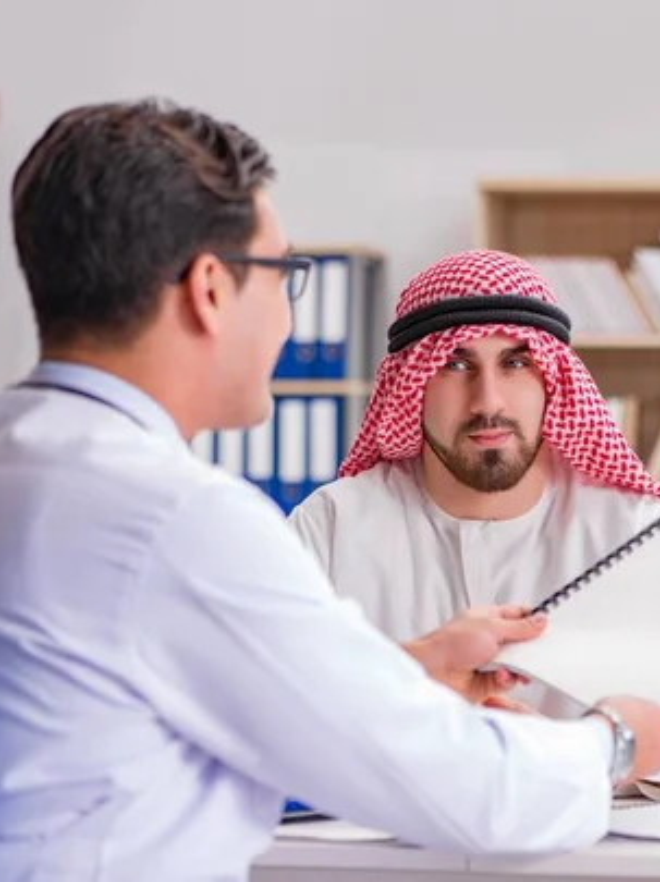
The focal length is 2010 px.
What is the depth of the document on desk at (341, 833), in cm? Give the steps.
Edges: (275, 833), (392, 835)
Actual span ≈ 12.7 cm
Span in the image = √((392 - 275)² + (835 - 833)²) = 117 px
Depth = focal length × actual span / span in the image = 2010 × 12.7 / 117 = 218.2 cm
